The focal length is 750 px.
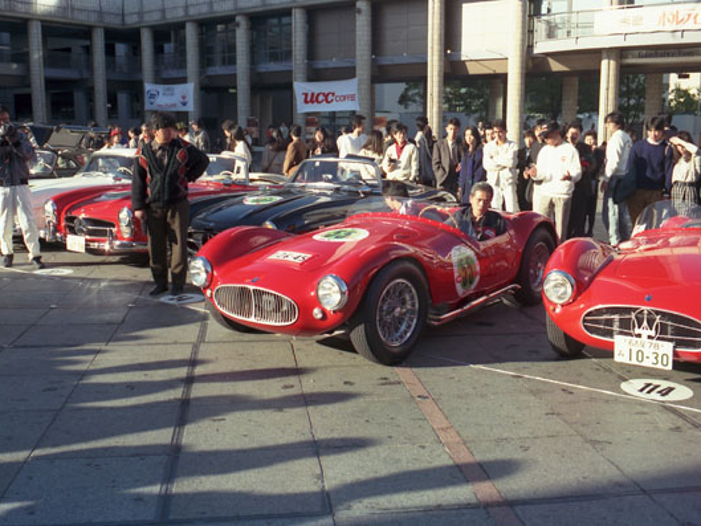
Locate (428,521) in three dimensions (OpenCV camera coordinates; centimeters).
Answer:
(34, 113, 328)

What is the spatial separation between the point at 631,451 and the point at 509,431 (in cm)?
67

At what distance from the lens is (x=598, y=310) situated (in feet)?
17.1

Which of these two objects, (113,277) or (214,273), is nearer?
(214,273)

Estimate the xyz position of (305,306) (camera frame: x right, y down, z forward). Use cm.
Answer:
(-32, 31, 528)

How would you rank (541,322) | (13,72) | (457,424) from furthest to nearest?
(13,72)
(541,322)
(457,424)

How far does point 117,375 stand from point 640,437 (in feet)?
11.3

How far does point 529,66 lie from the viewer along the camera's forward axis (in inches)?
1193

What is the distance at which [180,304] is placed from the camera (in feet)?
24.4

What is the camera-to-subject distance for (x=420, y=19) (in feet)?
111

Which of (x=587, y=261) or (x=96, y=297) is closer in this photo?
(x=587, y=261)

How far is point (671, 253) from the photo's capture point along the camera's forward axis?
224 inches

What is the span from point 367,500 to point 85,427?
1.82 m

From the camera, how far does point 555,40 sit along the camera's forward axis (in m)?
27.8

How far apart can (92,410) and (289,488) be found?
5.43 feet

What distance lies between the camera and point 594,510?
3.37 m

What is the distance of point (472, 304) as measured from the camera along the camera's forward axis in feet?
20.9

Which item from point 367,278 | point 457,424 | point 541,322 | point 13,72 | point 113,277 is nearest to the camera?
point 457,424

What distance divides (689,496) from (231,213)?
5.96m

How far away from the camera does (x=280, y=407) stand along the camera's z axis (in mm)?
4684

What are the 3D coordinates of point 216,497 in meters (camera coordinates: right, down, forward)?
(-0.62, 1.09, 3.50)

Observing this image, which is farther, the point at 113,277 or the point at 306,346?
the point at 113,277

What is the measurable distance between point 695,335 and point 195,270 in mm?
3687
